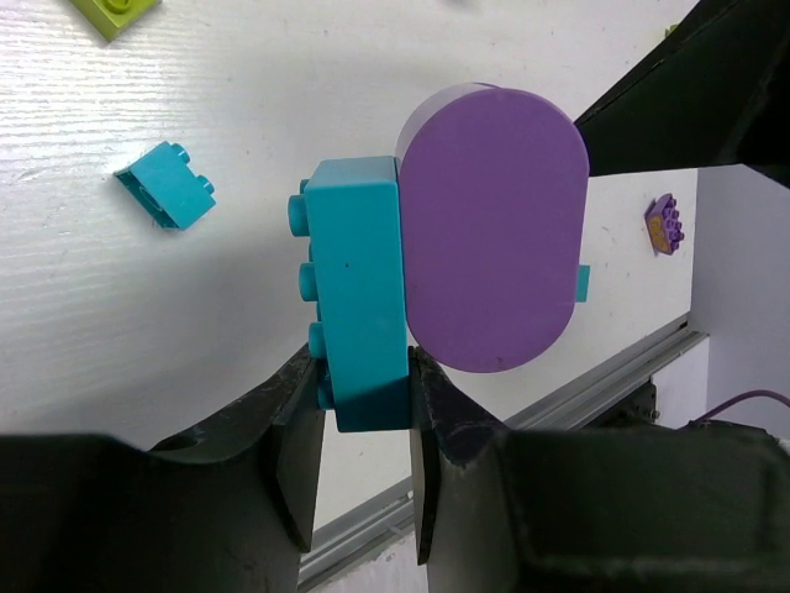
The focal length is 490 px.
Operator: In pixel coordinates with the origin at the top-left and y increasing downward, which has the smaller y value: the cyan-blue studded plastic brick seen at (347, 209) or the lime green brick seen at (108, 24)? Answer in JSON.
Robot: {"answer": "the lime green brick"}
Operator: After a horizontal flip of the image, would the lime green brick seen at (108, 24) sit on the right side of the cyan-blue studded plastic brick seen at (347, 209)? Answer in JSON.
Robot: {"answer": "yes"}
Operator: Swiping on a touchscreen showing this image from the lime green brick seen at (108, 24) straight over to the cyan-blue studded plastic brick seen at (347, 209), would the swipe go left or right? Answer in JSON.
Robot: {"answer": "right"}
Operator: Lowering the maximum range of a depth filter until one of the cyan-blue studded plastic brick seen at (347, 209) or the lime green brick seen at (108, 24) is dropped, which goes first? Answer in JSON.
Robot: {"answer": "the lime green brick"}
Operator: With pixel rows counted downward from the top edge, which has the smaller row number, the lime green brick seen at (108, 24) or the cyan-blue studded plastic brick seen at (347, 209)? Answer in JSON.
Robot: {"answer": "the lime green brick"}
